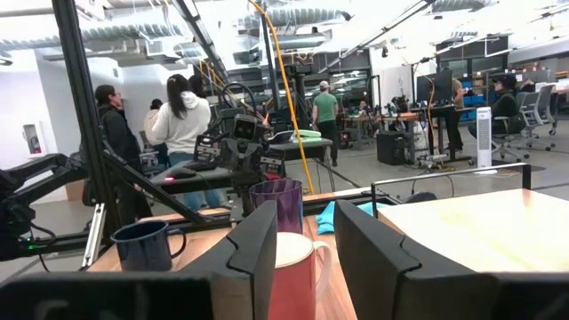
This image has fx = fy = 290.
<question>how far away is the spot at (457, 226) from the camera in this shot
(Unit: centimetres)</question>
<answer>~28.3 cm</answer>
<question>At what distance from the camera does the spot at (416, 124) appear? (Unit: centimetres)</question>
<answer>~426.8 cm</answer>
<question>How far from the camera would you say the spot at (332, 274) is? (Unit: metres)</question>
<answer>~0.480 m</answer>
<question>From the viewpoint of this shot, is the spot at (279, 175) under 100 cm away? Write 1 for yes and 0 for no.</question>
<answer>1</answer>
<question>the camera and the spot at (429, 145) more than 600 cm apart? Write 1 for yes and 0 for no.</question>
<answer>0</answer>
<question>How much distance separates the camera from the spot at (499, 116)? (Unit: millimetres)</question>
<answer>~3625 mm</answer>
